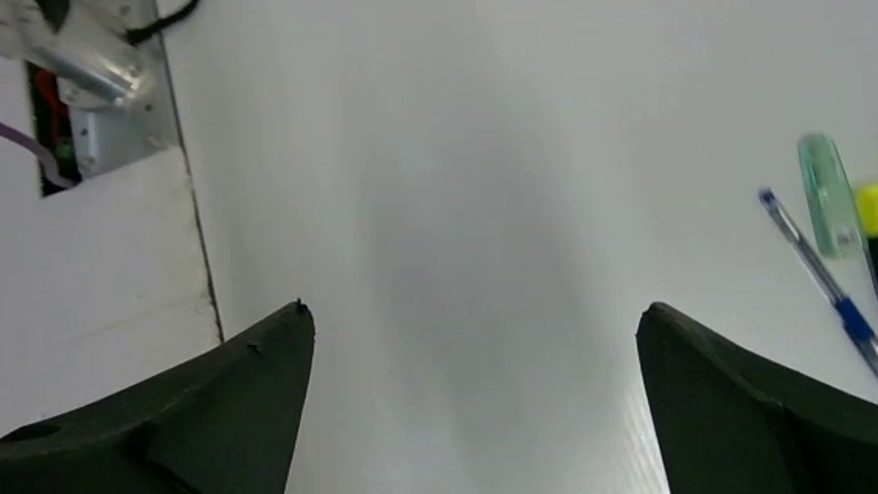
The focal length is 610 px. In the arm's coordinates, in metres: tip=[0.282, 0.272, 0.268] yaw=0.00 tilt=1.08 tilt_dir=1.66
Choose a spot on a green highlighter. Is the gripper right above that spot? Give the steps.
Green highlighter: pixel (836, 224)
Going straight down, the gripper lands at: (542, 348)
Offset right in the picture ≈ 0.194 m
Offset up in the picture ≈ 0.076 m
Picture right, in the arm's axes = (cos(yaw), sin(yaw)) = (cos(0.00), sin(0.00)) = (1.000, 0.000)
Picture up, in the arm's axes = (-sin(yaw), cos(yaw)) = (0.000, 1.000)
Move = offset right × picture right + offset up × picture up = 0.194 × (1.000, 0.000) + 0.076 × (0.000, 1.000) = (0.194, 0.076) m
New position = tip + move = (0.282, 0.272) + (0.194, 0.076) = (0.476, 0.348) m
Length of the move = √(0.194² + 0.076²) = 0.208 m
Lined up (within 0.02 m)? 0.208 ≥ 0.02, so no
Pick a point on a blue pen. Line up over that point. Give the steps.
Blue pen: pixel (860, 333)
Going straight down, the gripper lands at: (542, 348)
Offset right in the picture ≈ 0.204 m
Offset up in the picture ≈ 0.006 m
Picture right, in the arm's axes = (cos(yaw), sin(yaw)) = (cos(0.00), sin(0.00)) = (1.000, 0.000)
Picture up, in the arm's axes = (-sin(yaw), cos(yaw)) = (0.000, 1.000)
Move = offset right × picture right + offset up × picture up = 0.204 × (1.000, 0.000) + 0.006 × (0.000, 1.000) = (0.204, 0.006) m
New position = tip + move = (0.282, 0.272) + (0.204, 0.006) = (0.486, 0.278) m
Length of the move = √(0.204² + 0.006²) = 0.204 m
Already lined up (within 0.02 m)? 0.204 ≥ 0.02, so no
